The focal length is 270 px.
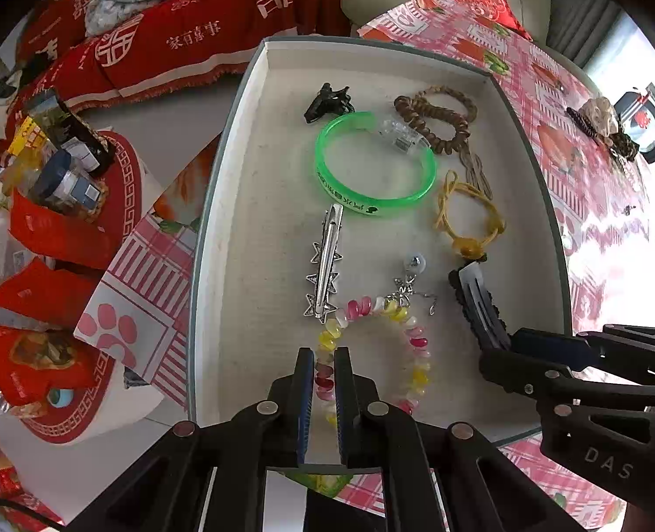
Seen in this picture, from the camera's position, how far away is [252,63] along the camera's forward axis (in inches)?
6.11

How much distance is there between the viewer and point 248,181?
0.160m

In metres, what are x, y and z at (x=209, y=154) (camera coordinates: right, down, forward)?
(-0.076, -0.074, 0.155)

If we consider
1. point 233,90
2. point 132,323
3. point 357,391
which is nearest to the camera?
point 357,391

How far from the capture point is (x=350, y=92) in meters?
0.186

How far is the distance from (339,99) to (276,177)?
7.3 cm

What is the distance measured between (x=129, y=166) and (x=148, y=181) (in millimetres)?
66

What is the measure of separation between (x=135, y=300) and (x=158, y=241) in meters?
0.038

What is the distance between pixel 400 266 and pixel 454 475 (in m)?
0.113

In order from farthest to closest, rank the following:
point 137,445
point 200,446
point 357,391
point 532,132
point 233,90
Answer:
1. point 233,90
2. point 137,445
3. point 532,132
4. point 357,391
5. point 200,446

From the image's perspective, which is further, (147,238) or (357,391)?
(147,238)

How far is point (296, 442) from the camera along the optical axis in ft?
0.214

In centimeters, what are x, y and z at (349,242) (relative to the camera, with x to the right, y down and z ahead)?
(1.2, -1.3, 15.0)

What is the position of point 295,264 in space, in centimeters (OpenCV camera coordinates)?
(-1.7, -0.1, 14.7)

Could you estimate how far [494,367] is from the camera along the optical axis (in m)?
0.119

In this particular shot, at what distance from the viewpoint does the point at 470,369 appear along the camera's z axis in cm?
13.3

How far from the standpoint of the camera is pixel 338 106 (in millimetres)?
165

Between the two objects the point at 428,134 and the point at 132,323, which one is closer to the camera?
the point at 132,323

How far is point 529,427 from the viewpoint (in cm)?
11.3

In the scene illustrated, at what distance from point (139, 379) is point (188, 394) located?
0.380 feet

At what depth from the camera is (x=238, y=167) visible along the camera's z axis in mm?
156

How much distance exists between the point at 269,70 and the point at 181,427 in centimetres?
26.2

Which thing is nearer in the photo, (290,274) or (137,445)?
(290,274)
